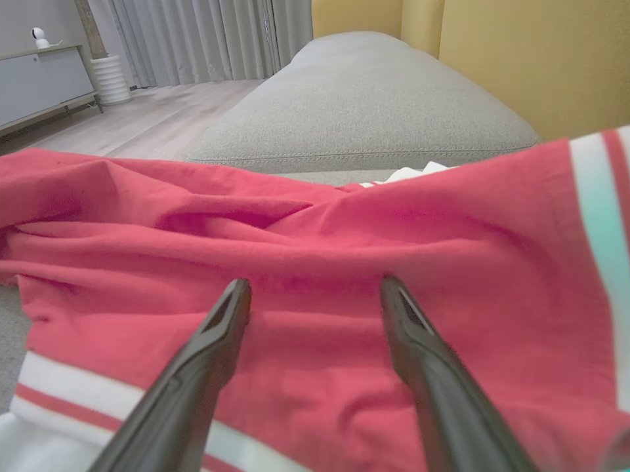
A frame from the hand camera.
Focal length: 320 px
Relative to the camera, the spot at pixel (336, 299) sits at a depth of 11.5cm.
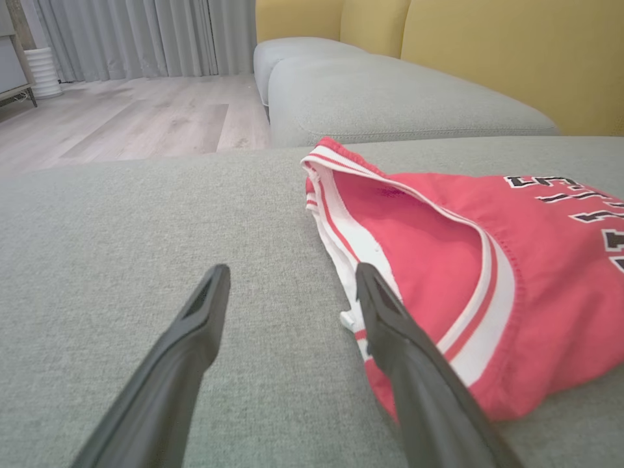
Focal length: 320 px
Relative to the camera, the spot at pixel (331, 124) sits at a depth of 60.7cm.
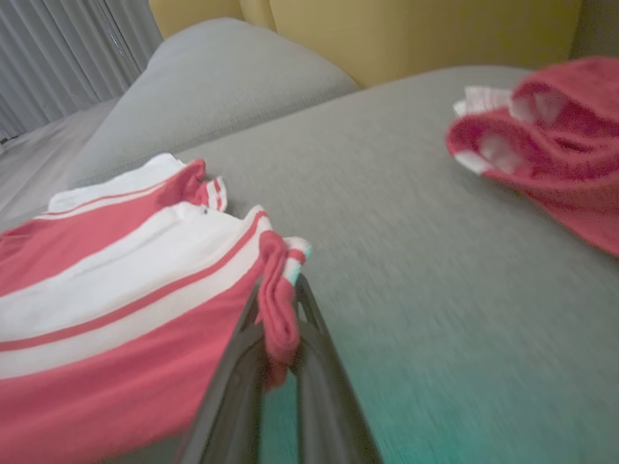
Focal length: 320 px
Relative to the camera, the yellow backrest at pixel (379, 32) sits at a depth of 53.1cm.
